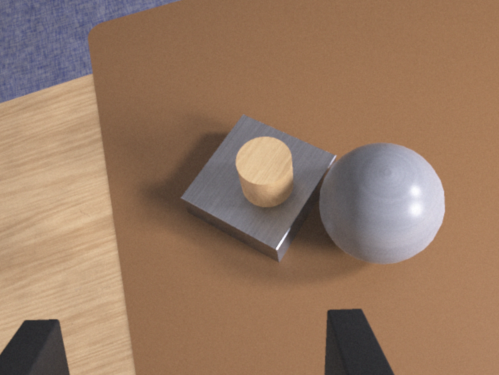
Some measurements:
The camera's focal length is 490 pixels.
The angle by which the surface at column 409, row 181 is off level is 22 degrees.
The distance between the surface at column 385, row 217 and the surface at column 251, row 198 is 8.3 centimeters.
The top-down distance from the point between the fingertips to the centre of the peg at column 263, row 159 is 12.8 centimeters.
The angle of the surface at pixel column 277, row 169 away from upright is 90 degrees.
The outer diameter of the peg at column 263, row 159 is 3.2 centimeters.
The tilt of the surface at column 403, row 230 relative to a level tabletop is 51 degrees.
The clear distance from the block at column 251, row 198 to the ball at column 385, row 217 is 0.7 centimeters.
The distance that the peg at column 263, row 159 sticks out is 2.8 centimeters.
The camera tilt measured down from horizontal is 60 degrees.
